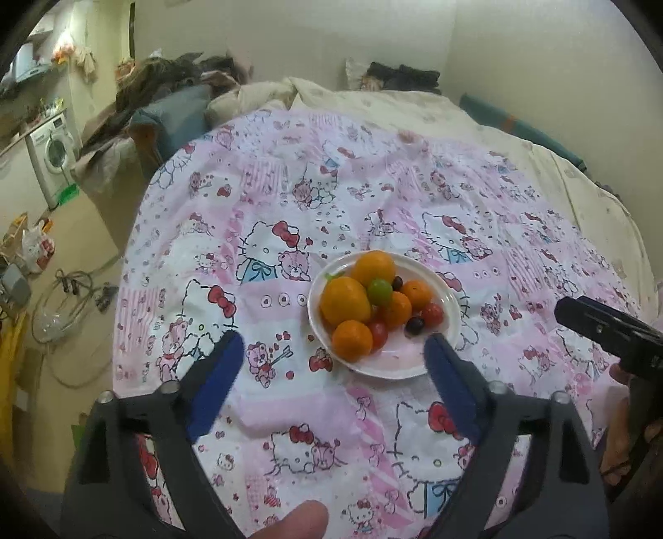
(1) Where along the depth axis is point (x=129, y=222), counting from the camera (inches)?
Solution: 24.8
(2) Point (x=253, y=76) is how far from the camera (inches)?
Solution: 43.4
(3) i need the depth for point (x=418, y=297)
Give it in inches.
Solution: 12.6
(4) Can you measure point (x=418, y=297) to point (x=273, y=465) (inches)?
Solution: 10.3
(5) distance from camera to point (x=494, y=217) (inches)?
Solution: 17.5
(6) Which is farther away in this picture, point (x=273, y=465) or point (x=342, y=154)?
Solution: point (x=342, y=154)
